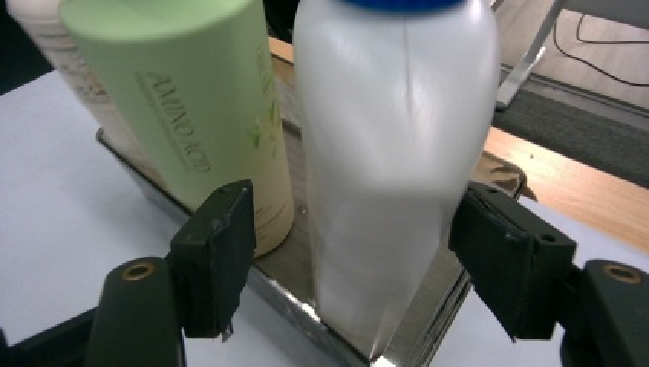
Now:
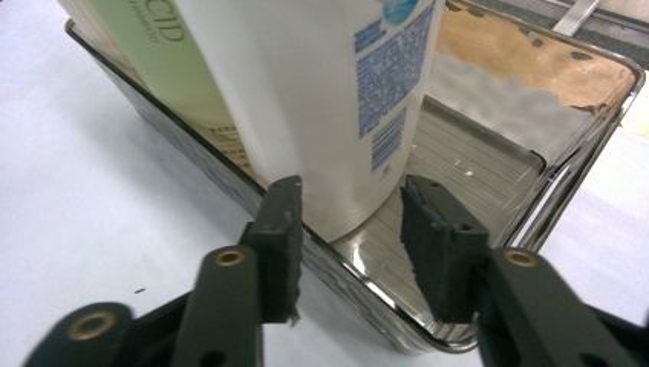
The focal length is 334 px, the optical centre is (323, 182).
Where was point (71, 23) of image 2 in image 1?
[100, 132]
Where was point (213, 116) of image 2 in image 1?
hidden
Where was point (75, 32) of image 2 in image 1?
[104, 140]
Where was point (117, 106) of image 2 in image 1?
[124, 188]
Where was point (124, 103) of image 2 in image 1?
[132, 186]
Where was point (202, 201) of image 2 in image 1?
hidden
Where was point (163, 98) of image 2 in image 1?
[183, 201]
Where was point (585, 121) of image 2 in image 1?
hidden
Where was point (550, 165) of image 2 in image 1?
hidden
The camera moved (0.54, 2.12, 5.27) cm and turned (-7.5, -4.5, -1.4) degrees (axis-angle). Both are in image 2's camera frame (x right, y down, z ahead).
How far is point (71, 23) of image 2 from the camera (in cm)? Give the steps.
Same point in image 1: (100, 132)
Lens distortion: small
With the camera's turn undone = (100, 132) rotated by (7.5, 4.5, 1.4) degrees = (132, 85)
Disparity in y = 85 − 23 = 62 px
Pixels from centre = 85 − 182 = -97 px
Depth = (focal length × move down − pixels from centre × move ahead) ÷ disparity = (334 × 2.12 − (-97) × 5.27) ÷ 62 = (708.08 − (-511.19)) ÷ 62 = 1219.27 ÷ 62 = 19.7 cm
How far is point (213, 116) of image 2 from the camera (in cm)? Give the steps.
Same point in image 1: hidden, so can't triangulate
Depth ≈ 15.1 cm
